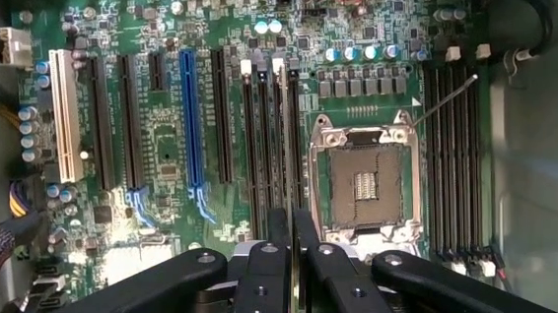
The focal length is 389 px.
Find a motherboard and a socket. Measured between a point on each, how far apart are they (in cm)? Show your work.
Motherboard: pixel (165, 152), depth ≈ 26.8 cm
Socket: pixel (367, 182), depth ≈ 27.1 cm
Offset in the image plane ≈ 14.1 cm
Depth offset = 27.1 − 26.8 = 0.3 cm
Total distance = √(offset in the image plane² + depth offset²) = √(14.1² + 0.3²) = 14.1 cm
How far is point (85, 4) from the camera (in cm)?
26.1
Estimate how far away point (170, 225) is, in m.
0.271
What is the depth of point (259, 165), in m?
0.268
